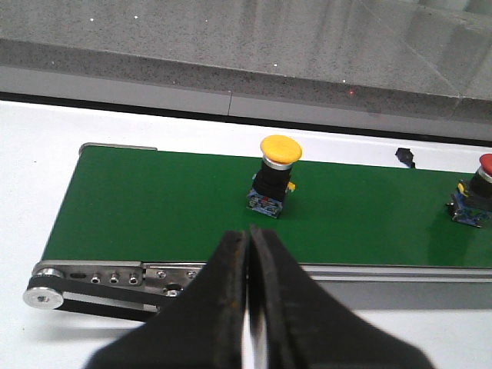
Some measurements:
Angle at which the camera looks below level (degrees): 40
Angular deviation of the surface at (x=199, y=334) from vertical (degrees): 54
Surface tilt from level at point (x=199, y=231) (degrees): 0
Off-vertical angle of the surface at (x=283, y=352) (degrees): 12
